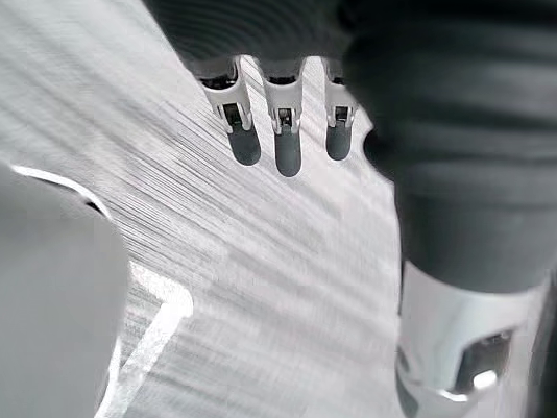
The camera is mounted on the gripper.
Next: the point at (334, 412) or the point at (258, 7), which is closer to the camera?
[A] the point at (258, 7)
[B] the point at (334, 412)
[A] the point at (258, 7)
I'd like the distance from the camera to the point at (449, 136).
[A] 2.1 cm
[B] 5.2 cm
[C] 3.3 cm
[B] 5.2 cm
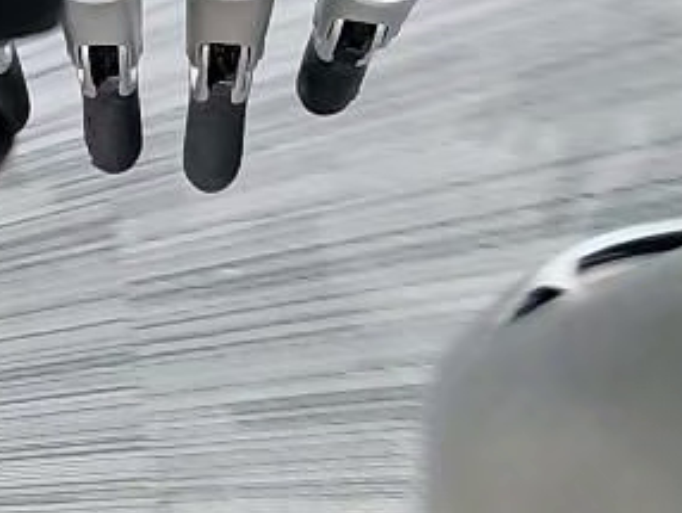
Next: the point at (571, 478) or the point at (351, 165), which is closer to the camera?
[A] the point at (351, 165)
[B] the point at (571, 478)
[B] the point at (571, 478)
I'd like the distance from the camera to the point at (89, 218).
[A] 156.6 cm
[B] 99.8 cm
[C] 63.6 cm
[C] 63.6 cm
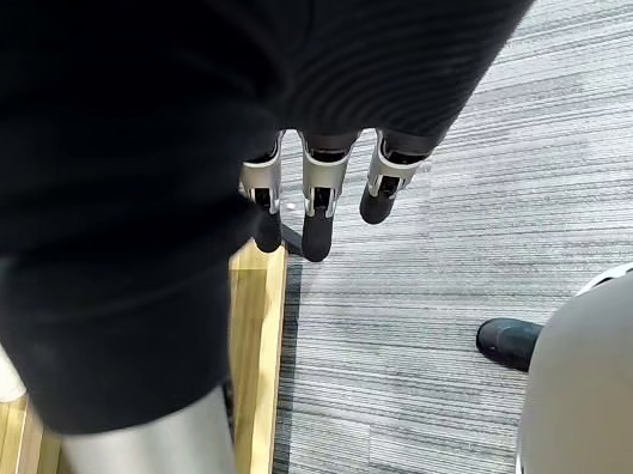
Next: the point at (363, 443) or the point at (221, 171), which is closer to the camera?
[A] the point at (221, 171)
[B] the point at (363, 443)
[A] the point at (221, 171)
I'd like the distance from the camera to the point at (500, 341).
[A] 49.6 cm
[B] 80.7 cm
[A] 49.6 cm
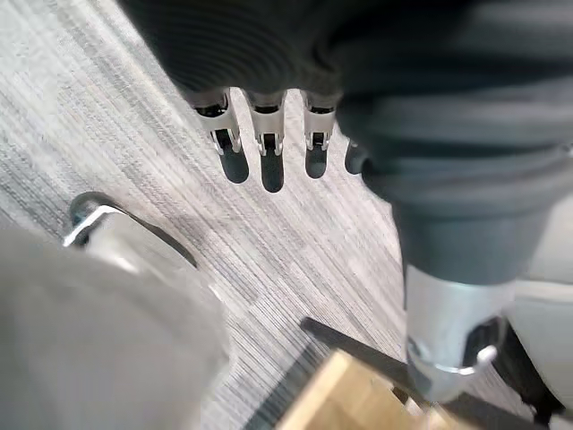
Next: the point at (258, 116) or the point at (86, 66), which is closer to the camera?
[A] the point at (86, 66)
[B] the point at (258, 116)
[B] the point at (258, 116)
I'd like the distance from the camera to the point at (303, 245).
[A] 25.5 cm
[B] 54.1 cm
[B] 54.1 cm
